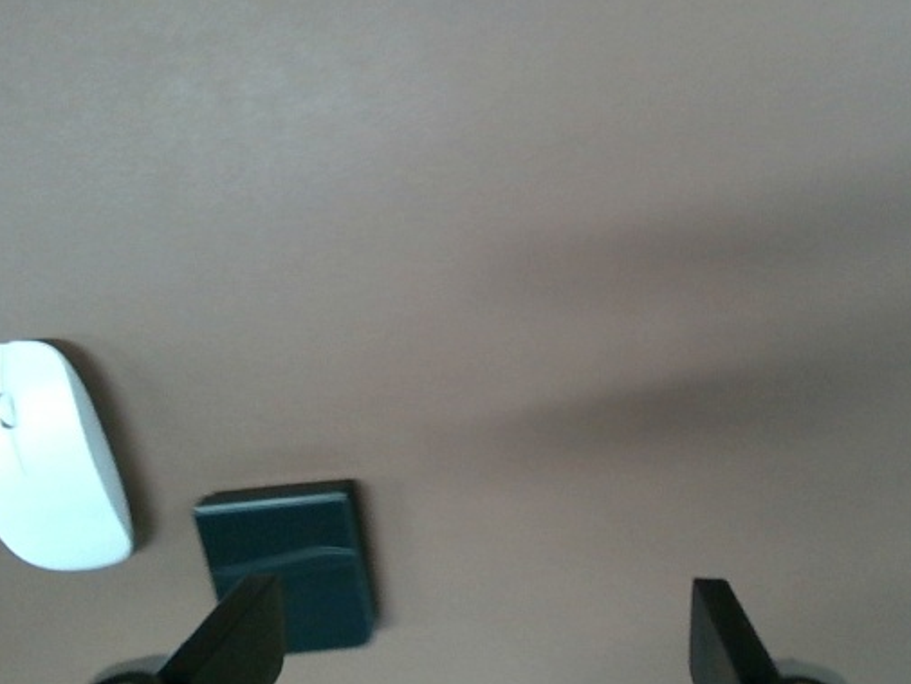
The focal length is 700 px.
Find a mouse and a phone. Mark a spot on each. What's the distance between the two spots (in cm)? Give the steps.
Mouse: pixel (38, 457), depth ≈ 30.3 cm
Phone: pixel (291, 558), depth ≈ 32.5 cm
Offset across the image ≈ 11.5 cm
Depth offset = 32.5 − 30.3 = 2.2 cm
Total distance = √(offset across the image² + depth offset²) = √(11.5² + 2.2²) = 11.7 cm
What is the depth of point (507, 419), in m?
0.321
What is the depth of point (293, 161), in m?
0.291
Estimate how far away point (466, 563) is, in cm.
34.0
